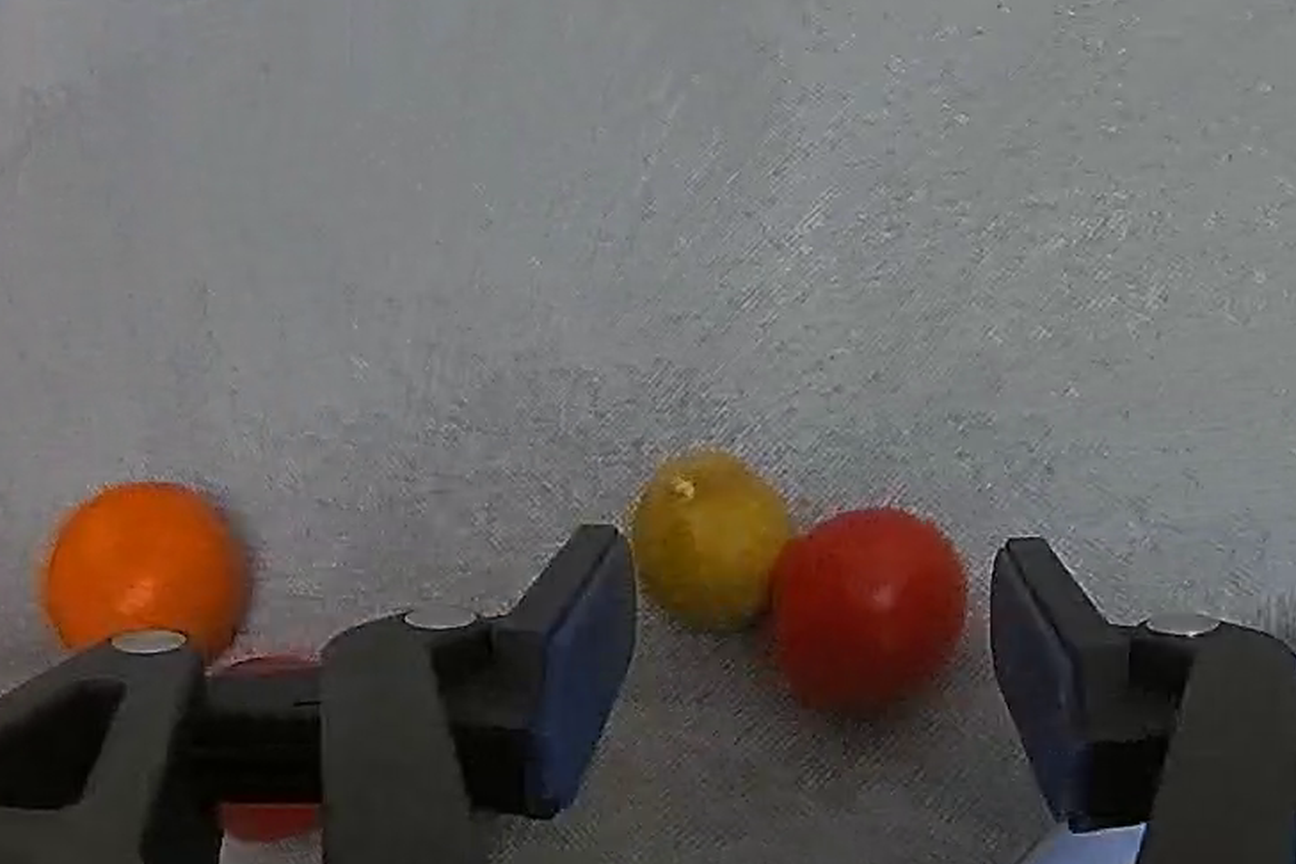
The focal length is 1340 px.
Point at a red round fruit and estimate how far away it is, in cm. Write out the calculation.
Location: (872, 587)
Edge pixels: (868, 509), (868, 710)
Apparent span = 710 - 509 = 201 px
Actual span ≈ 3.1 cm
Distance = focal length · actual span / apparent span = 1340 · 3.1 / 201 = 20.7 cm
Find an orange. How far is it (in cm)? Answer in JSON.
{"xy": [150, 555], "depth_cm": 21.4}
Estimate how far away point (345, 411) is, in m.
0.256
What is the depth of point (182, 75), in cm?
32.5
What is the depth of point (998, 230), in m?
0.250
